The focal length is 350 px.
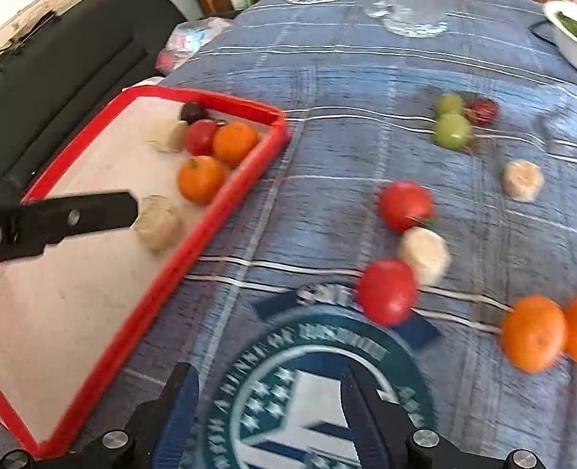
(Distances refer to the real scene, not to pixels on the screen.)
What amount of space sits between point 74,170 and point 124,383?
9.04 inches

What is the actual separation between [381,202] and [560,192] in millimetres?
138

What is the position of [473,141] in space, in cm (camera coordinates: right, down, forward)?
(13.8, -7.3, 23.3)

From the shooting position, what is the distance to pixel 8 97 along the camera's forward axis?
70.5 cm

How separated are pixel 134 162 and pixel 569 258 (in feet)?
1.140

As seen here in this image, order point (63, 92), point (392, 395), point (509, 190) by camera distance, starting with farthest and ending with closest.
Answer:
1. point (63, 92)
2. point (509, 190)
3. point (392, 395)

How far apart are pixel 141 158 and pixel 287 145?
133 millimetres

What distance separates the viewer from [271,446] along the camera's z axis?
0.151 m

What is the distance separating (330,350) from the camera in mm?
175

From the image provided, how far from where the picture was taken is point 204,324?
0.200 m

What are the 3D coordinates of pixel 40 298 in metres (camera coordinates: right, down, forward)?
(-0.203, 0.046, 0.235)

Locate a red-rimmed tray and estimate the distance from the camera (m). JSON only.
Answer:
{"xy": [200, 236], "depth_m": 0.214}

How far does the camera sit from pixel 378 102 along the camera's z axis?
28.4cm

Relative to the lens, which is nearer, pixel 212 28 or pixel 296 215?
pixel 296 215

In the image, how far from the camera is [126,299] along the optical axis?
0.220 metres

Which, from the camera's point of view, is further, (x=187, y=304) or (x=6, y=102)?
(x=6, y=102)

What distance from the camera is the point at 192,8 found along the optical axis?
1362mm

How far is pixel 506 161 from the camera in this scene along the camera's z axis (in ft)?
0.717

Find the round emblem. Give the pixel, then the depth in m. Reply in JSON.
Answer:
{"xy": [315, 436], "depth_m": 0.151}
